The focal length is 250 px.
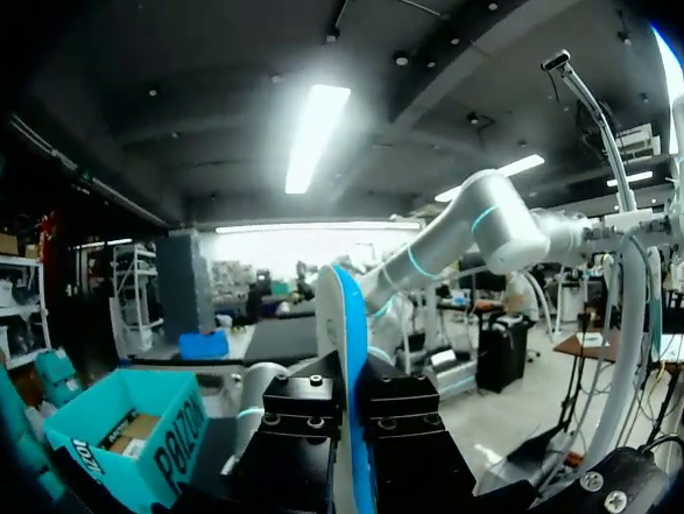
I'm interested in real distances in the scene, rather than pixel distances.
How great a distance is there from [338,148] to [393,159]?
0.92 meters

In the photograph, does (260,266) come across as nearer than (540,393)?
No

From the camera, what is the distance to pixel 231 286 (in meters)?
5.14

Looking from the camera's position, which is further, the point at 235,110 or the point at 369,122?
the point at 369,122

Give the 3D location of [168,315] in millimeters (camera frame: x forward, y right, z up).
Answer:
(1484, -1316, -422)

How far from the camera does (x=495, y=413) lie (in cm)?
127.4

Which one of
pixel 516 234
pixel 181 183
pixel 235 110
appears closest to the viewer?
pixel 516 234

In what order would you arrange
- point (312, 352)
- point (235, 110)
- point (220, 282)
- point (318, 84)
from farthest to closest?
point (220, 282) > point (235, 110) > point (318, 84) > point (312, 352)

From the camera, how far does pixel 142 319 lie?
310.2 cm

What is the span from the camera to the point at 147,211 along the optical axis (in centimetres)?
349.9

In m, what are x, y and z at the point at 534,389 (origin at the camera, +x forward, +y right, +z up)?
(1.378, 1.628, -1.114)

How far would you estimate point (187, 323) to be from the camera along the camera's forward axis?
149.4 centimetres

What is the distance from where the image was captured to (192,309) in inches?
60.42

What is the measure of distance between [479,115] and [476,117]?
0.174 feet

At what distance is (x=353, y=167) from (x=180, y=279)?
280.8 centimetres

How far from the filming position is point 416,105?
1.92 m

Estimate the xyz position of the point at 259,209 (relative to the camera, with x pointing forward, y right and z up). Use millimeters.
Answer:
(5037, -1781, 1035)

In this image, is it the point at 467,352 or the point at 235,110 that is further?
the point at 235,110

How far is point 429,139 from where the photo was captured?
2847mm

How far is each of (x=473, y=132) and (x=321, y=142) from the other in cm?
203.6

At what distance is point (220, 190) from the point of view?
4244 mm

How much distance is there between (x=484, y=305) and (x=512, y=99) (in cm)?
228.2

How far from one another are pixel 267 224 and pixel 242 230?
0.64 m
